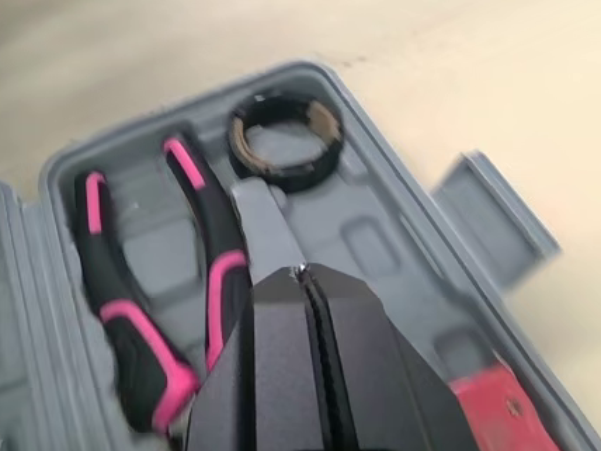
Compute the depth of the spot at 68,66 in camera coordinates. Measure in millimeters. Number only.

260

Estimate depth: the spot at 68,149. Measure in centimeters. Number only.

20.5

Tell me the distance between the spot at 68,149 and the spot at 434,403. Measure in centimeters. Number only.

18.2

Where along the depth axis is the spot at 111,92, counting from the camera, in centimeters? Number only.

24.9

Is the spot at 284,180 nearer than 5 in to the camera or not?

no

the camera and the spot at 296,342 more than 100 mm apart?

no

